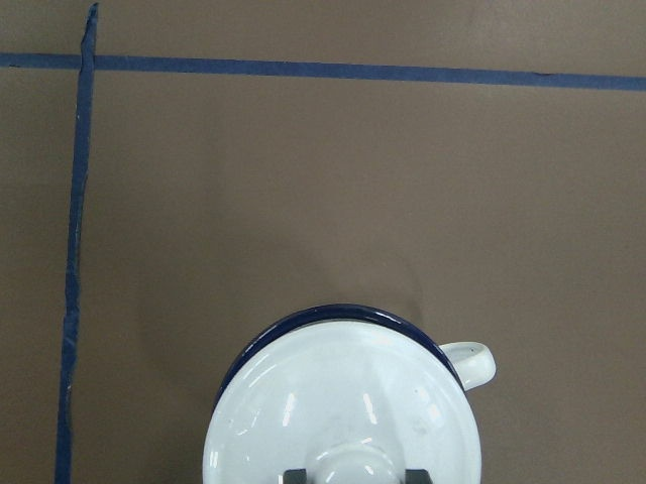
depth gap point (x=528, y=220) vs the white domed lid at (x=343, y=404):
0.131m.
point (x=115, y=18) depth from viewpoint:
0.305m.
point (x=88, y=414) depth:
0.290m.
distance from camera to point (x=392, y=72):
0.310m.
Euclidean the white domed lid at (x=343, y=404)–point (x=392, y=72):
0.223m.
